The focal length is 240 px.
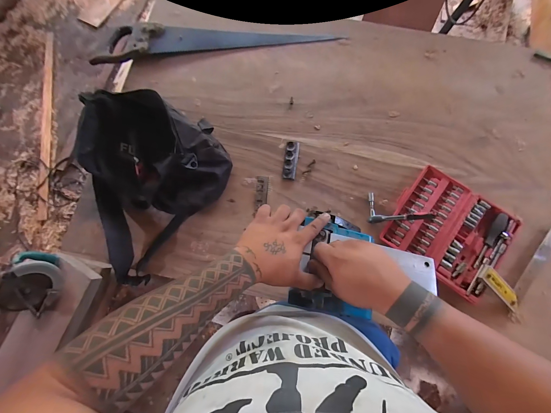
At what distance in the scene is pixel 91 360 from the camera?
0.781 feet

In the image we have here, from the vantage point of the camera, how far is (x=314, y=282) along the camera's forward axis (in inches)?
15.42

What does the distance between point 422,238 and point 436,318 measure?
0.341m

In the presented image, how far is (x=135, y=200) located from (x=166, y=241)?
12.3cm

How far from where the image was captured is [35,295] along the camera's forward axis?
93.7cm

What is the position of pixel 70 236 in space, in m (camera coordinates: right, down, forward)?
(-0.505, 0.073, 0.599)

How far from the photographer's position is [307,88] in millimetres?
694

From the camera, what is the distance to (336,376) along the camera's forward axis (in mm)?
233

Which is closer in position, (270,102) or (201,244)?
(201,244)

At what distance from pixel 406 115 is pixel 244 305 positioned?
3.666 feet

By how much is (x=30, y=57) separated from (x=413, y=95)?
7.607ft

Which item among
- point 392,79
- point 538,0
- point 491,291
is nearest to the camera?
point 491,291

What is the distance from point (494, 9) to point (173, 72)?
2248 mm

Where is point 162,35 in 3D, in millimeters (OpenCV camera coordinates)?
(-330, -501, 711)

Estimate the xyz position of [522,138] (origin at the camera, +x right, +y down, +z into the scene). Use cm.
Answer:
(66.9, -18.5, 66.0)

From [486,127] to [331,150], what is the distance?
426mm

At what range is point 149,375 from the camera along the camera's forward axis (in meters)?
0.267

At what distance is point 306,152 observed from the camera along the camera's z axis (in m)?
0.652

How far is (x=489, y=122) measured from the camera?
663mm

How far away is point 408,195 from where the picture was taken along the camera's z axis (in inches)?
24.10

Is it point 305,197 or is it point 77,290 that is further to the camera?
point 77,290

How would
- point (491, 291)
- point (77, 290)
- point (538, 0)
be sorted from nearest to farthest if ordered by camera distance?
point (491, 291), point (77, 290), point (538, 0)

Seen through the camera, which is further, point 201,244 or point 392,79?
point 392,79
